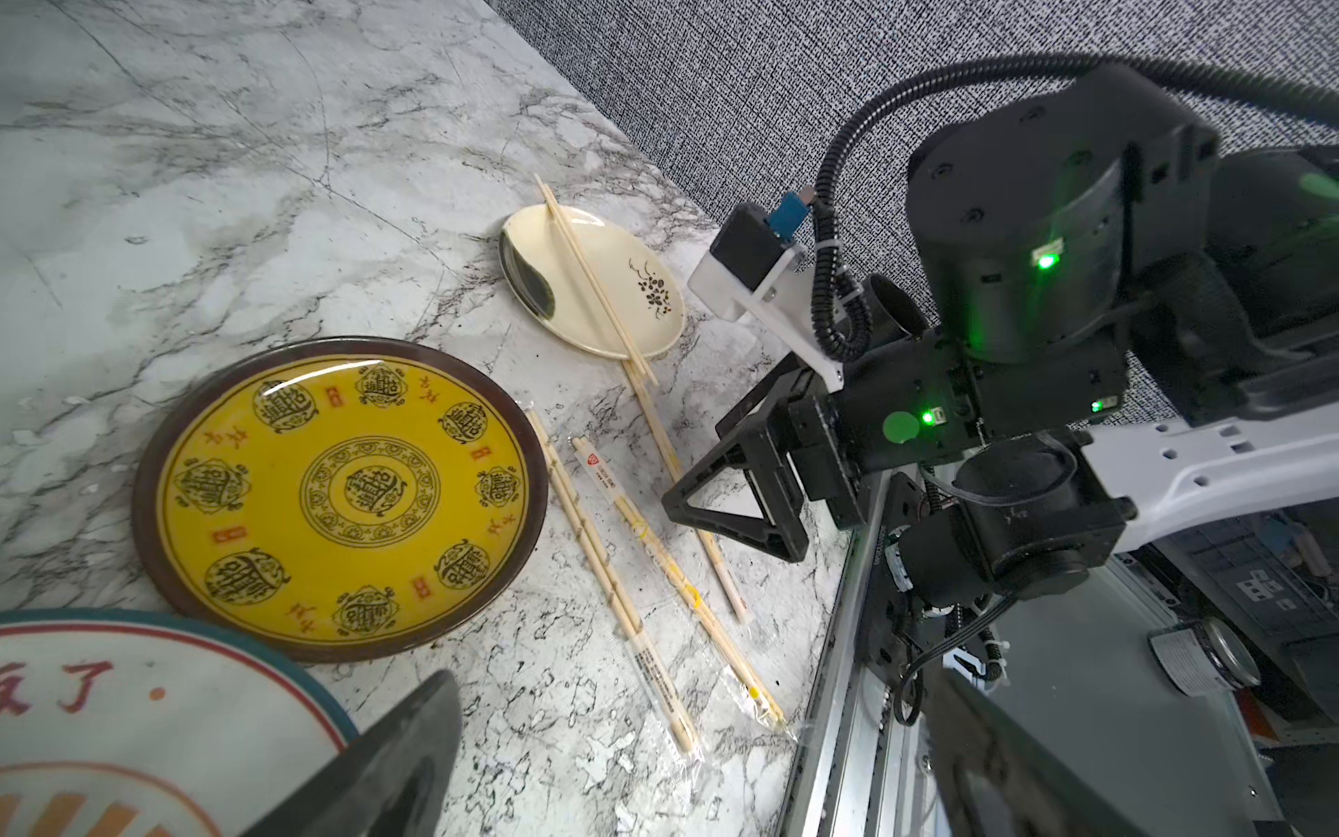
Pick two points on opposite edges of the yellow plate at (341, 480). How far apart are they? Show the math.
Physical size ≈ 13.9 cm
Opposite edges: (339, 338), (339, 660)
Apparent size = 660 - 338 = 322 px
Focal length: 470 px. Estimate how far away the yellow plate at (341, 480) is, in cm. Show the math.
Distance from the camera = focal length * physical size / apparent size = 470 * 13.9 / 322 = 20.3 cm
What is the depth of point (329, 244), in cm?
26.9
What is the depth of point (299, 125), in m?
0.302
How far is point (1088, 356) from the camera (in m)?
0.169
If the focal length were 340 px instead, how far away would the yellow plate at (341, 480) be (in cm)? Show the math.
Distance from the camera = focal length * physical size / apparent size = 340 * 13.9 / 322 = 14.7 cm
